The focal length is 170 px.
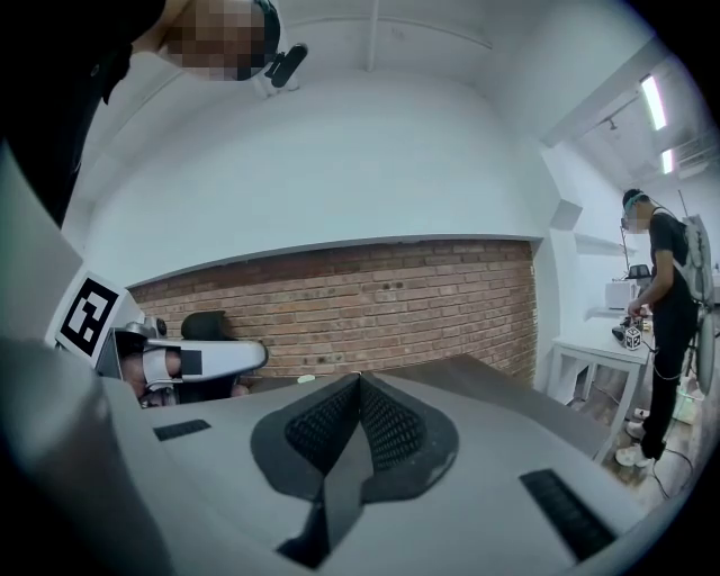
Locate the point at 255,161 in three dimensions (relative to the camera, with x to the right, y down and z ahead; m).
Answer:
(-0.592, -0.731, 0.747)

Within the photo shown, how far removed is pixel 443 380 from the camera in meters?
0.635

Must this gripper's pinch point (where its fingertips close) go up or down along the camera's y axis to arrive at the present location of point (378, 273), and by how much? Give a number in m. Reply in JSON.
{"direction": "up", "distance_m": 0.133}

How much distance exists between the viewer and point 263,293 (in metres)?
0.853

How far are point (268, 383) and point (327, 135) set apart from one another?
54.91 inches

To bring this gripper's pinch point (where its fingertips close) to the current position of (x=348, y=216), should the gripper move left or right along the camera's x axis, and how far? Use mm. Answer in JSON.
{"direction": "left", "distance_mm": 47}

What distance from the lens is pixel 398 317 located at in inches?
33.85

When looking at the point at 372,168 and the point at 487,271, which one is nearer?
the point at 372,168

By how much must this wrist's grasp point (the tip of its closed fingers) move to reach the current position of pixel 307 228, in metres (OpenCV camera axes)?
(-0.232, -0.331, 0.632)

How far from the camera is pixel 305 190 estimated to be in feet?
2.452

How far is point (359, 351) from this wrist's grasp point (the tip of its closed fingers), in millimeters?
789

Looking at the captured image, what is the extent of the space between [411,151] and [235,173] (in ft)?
3.305

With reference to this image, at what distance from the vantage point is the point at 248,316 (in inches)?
33.30

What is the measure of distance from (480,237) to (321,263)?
880mm

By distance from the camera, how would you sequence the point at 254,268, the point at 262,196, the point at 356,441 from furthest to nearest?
the point at 254,268 > the point at 262,196 > the point at 356,441

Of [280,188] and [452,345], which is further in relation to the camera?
[452,345]

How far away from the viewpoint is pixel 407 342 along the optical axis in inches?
33.66

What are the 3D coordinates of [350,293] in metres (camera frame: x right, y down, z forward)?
(-0.048, 0.019, 0.861)

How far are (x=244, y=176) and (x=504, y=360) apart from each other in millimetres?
1930

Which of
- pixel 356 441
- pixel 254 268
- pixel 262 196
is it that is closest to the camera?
pixel 356 441

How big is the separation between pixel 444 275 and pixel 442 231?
246 millimetres

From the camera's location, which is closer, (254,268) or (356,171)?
(356,171)

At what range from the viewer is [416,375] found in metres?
0.730

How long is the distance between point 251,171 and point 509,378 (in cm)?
159.7

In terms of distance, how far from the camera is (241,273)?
0.854 metres

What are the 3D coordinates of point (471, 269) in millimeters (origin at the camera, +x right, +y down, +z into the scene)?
(648, -116, 879)

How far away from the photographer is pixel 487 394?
1.537ft
